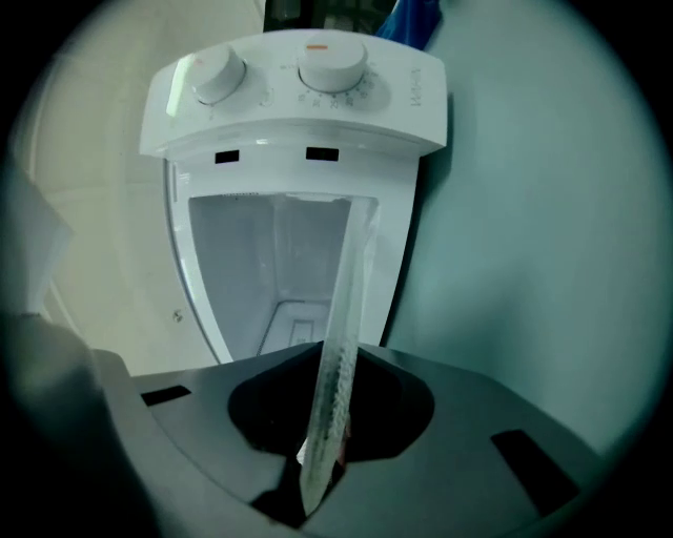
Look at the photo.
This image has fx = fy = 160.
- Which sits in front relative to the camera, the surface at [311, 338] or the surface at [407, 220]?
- the surface at [407, 220]
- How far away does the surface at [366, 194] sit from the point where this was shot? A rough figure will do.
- 120 mm
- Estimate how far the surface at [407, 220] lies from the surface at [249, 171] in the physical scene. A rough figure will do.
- 138 mm
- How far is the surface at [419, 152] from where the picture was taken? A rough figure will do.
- 101 mm
